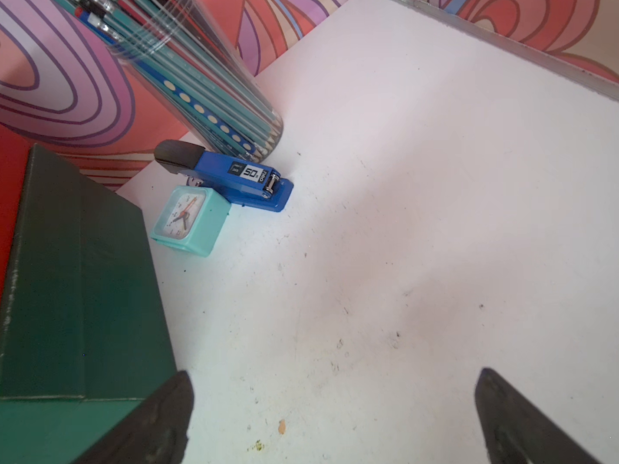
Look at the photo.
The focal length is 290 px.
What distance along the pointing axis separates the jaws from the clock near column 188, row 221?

7.5 in

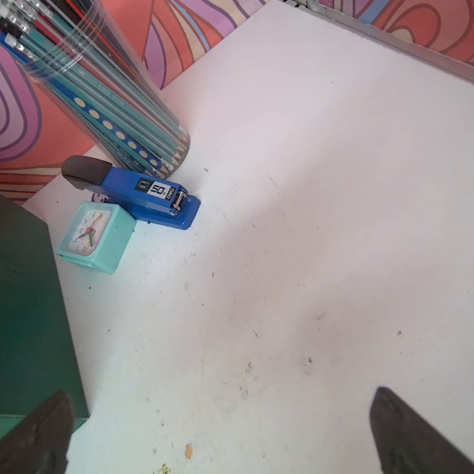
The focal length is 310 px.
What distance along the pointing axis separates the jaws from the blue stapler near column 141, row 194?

8.0 in

